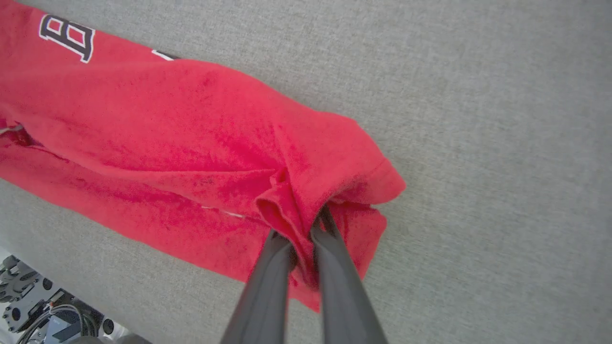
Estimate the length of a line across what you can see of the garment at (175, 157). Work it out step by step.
Real span: about 13.0 cm
Endpoints: (141, 241), (214, 63)
Apparent span = sqrt((214 - 141)^2 + (241 - 63)^2) = 192 px
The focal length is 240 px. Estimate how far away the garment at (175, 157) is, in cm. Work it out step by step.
Distance = focal length * real span / apparent span = 240 * 13.0 / 192 = 16.2 cm
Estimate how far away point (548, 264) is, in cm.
12.8
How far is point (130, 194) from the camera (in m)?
0.161
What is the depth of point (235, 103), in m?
0.143
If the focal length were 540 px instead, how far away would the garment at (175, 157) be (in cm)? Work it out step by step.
Distance = focal length * real span / apparent span = 540 * 13.0 / 192 = 36.6 cm
